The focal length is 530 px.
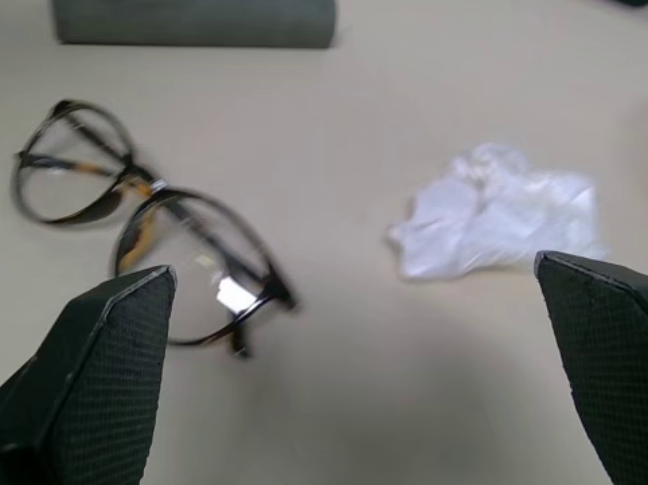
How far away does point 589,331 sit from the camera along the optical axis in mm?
84

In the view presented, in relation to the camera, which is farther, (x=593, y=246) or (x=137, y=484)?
(x=593, y=246)

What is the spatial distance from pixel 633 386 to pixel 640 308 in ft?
0.04

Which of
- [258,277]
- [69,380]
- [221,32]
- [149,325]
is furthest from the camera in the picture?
[221,32]

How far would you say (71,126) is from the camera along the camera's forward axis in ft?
0.75

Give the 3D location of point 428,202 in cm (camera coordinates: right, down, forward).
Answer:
(4.4, -1.7, 22.6)

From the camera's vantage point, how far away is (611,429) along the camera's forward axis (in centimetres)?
7.8

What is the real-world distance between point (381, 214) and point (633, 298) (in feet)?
0.51

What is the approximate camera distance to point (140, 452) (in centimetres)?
7.9

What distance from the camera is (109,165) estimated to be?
0.22 meters

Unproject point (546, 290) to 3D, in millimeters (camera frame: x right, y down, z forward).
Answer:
(41, 9, 100)

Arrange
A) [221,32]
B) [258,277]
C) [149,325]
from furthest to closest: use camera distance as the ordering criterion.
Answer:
[221,32] → [258,277] → [149,325]

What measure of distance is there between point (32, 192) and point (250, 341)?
10.7 cm

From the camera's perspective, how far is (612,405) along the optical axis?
78 millimetres

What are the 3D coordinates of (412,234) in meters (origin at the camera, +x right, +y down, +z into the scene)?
(0.034, -0.003, 0.209)

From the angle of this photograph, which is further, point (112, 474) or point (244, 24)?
point (244, 24)

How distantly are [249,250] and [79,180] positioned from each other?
2.98 inches

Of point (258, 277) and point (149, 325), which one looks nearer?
point (149, 325)

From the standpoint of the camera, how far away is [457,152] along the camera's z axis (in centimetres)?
26.9

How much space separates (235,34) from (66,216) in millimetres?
162

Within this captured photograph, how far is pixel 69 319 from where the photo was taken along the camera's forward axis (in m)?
0.07

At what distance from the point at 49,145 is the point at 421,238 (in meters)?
0.16

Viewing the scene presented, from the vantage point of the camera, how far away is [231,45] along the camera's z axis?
308mm
